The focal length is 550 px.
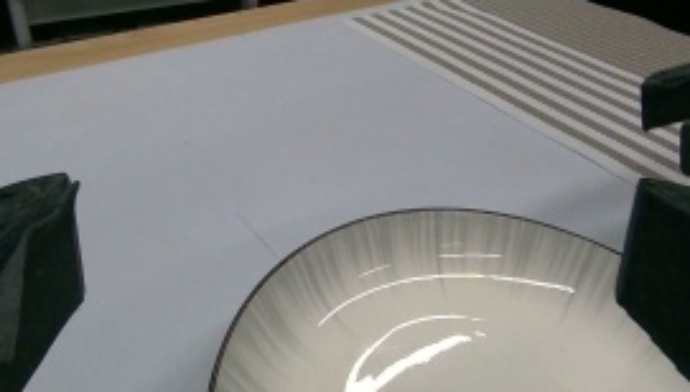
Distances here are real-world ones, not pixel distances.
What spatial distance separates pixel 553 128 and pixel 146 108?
0.282 m

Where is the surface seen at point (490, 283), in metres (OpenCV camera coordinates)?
(0.059, 0.036, 0.237)

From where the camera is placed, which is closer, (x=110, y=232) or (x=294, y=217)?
(x=110, y=232)

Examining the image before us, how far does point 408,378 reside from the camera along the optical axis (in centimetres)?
21.7

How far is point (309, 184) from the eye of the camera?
1.044 ft

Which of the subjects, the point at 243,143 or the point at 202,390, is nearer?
the point at 202,390

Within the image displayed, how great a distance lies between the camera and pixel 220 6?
183.0 cm

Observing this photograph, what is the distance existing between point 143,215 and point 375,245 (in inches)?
5.17

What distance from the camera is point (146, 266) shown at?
0.837 ft

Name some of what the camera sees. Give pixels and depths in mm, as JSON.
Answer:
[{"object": "plate", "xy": [469, 360], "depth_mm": 226}]

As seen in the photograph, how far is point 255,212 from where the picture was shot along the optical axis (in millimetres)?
295

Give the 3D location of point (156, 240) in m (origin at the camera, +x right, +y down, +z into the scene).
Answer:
(-0.094, 0.022, 0.269)

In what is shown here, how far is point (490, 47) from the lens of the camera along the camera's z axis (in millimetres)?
503

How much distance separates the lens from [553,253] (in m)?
0.233

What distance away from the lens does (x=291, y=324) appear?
200 millimetres

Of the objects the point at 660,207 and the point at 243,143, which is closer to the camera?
the point at 660,207

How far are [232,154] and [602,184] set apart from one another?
0.736ft

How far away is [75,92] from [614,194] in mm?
358
